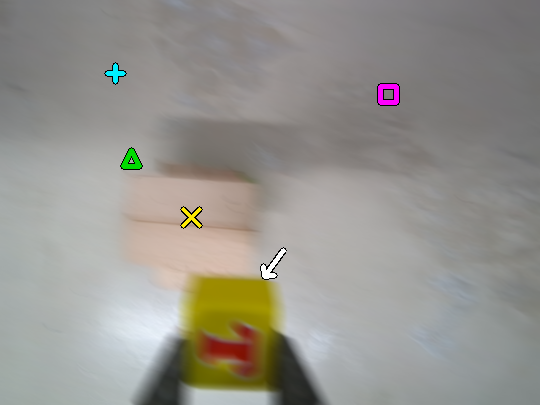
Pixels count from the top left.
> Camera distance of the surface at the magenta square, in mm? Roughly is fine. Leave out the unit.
214
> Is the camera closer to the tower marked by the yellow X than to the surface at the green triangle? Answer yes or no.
yes
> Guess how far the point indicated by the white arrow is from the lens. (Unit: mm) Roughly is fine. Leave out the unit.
220
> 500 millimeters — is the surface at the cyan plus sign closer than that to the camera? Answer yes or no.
yes
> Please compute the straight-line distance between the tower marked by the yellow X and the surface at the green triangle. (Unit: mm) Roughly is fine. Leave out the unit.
92
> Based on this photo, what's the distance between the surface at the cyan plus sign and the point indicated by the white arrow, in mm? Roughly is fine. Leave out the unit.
187
